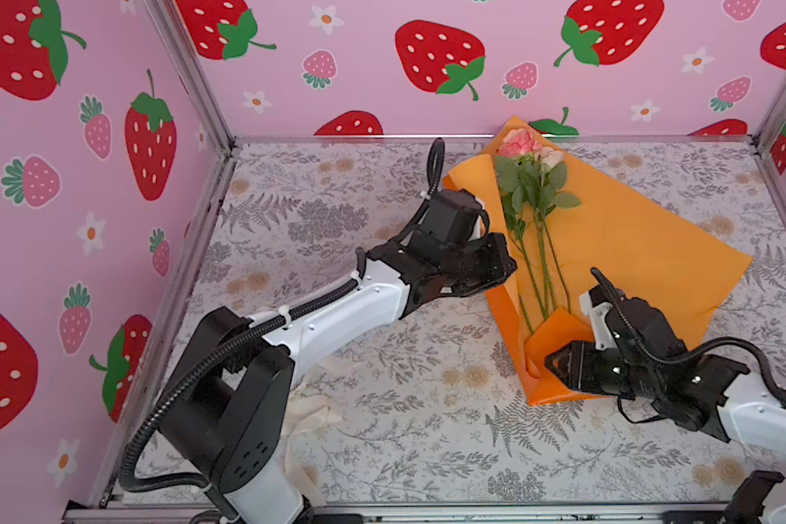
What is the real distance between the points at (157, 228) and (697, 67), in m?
1.076
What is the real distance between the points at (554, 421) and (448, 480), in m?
0.178
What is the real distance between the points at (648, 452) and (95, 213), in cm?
89.0
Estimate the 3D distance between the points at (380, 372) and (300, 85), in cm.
60.4
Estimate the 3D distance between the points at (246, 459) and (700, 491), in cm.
64.1
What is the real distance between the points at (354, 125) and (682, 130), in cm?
74.3
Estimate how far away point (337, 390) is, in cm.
89.1
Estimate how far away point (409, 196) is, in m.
1.143
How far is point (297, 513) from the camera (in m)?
0.649
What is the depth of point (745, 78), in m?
1.163
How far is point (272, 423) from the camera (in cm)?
47.8
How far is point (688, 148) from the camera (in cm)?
123.8
